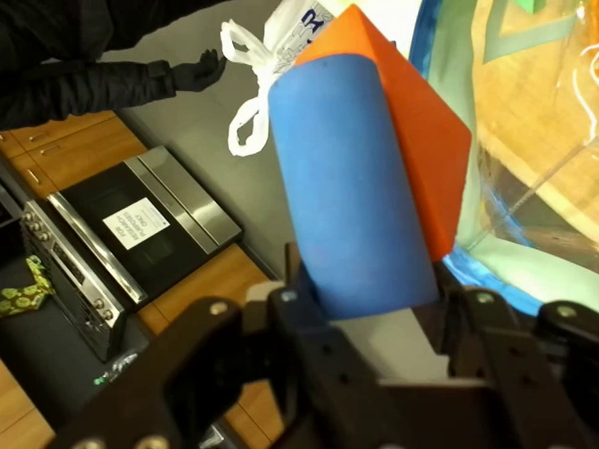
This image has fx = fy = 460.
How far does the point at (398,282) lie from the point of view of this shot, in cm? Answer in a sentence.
The camera is separated from the point at (398,282) by 13.0 centimeters.

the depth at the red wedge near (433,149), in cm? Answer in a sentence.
The distance between the lens and the red wedge near (433,149) is 15.4 centimeters.

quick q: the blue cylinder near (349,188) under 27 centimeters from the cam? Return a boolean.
true

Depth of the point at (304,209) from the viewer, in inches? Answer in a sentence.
The depth of the point at (304,209) is 5.5 inches.

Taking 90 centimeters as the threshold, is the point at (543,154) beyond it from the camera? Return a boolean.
false

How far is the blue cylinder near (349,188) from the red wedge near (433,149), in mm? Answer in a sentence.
The blue cylinder near (349,188) and the red wedge near (433,149) sit about 40 millimeters from each other.

